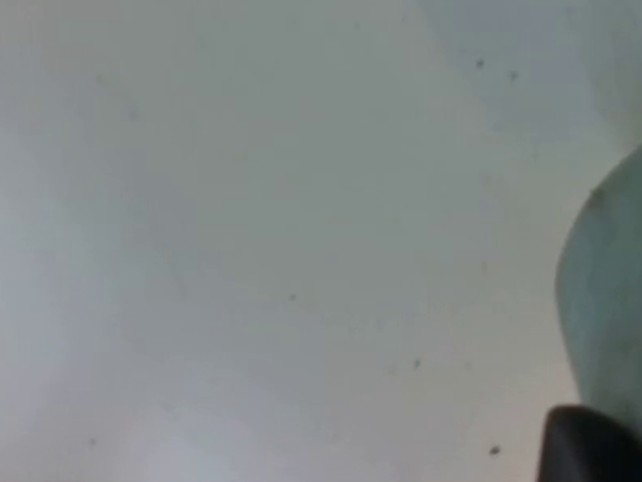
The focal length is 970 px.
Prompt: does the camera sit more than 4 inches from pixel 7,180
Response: yes

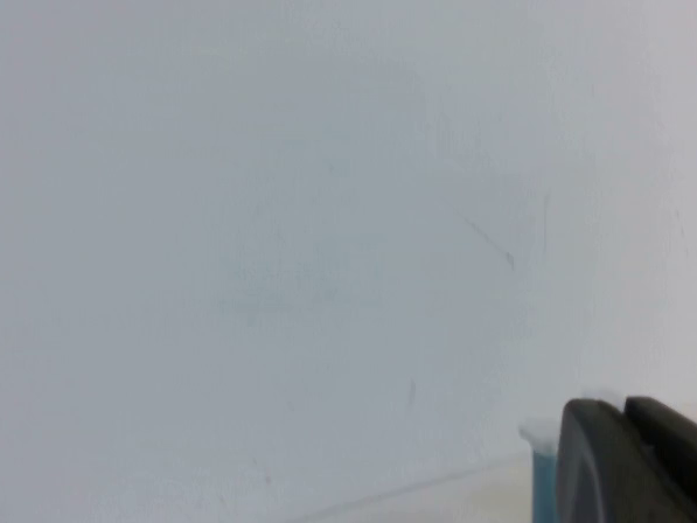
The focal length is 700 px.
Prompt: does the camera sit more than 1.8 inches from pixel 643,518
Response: yes

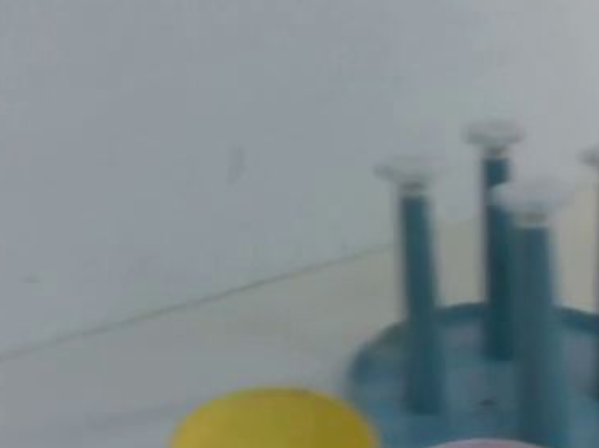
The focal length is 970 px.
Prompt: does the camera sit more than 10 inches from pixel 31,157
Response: yes

